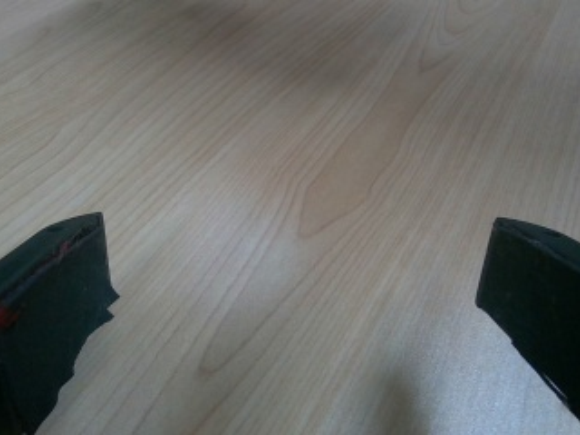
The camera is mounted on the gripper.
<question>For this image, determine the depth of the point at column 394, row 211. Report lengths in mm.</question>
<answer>156 mm</answer>
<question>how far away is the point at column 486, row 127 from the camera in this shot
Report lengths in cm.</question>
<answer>18.8 cm</answer>
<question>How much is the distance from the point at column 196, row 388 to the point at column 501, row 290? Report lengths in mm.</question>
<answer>84 mm</answer>
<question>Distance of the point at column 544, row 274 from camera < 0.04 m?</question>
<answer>no</answer>
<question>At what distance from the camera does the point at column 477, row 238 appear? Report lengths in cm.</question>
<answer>14.9 cm</answer>
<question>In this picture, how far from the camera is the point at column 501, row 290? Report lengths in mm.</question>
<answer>89 mm</answer>
